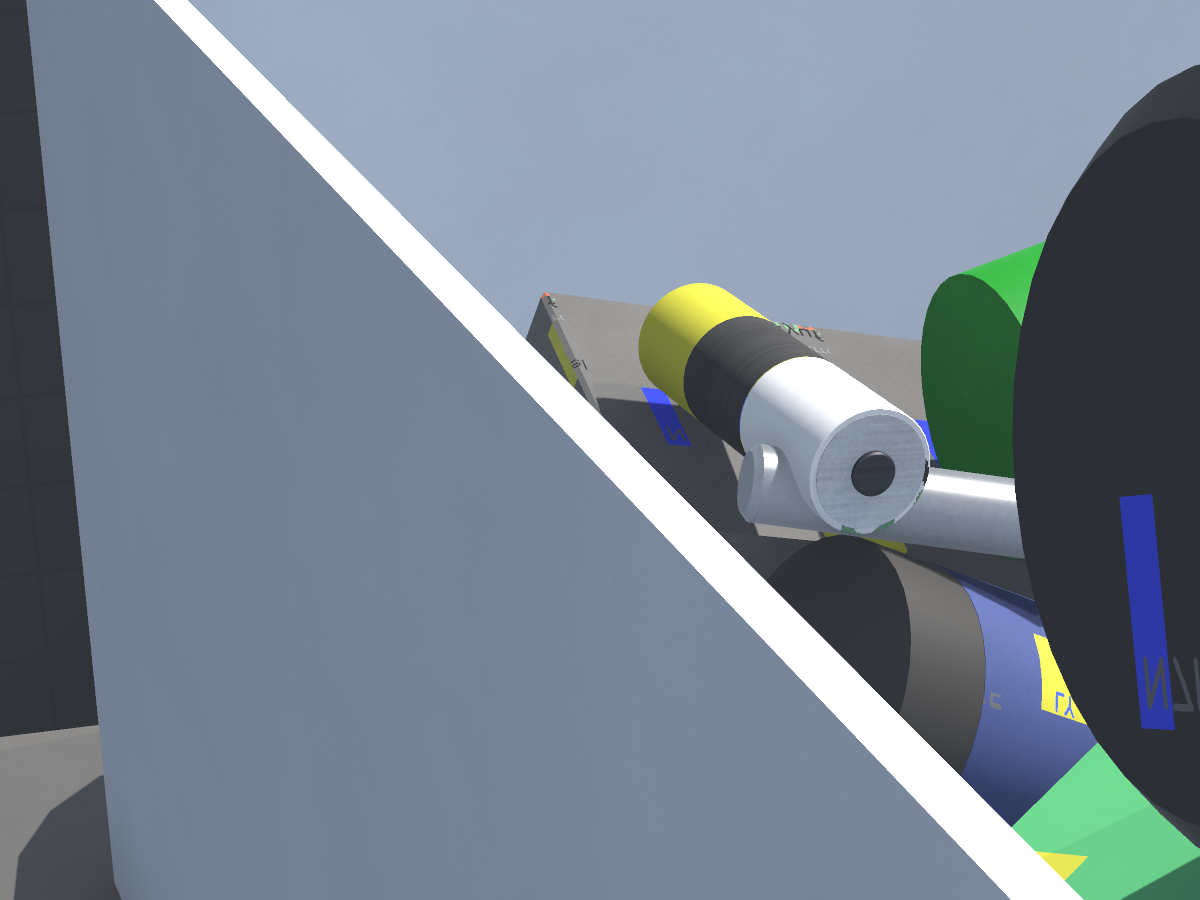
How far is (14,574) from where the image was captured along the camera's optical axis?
1026mm

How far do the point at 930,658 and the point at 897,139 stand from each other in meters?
0.196

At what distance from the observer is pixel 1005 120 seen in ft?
2.031

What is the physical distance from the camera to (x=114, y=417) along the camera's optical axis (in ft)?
1.704

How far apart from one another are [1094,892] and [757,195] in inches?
9.94

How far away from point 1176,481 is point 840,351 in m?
0.239

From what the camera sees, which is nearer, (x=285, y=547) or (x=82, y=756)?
(x=285, y=547)

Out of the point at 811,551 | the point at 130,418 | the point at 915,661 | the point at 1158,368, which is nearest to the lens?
the point at 1158,368

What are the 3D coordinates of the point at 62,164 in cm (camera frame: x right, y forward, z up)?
(-9.9, 52.9, 5.2)

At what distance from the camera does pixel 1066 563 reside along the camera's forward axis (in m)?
0.336

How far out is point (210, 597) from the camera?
0.459 metres

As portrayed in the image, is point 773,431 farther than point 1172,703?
Yes

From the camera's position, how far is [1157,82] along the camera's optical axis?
0.629 m

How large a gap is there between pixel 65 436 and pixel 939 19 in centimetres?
48.8

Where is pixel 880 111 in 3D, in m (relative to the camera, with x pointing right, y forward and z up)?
(0.059, 0.607, 0.071)

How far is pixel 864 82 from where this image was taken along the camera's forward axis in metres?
0.604

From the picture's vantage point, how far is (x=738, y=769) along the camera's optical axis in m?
0.245
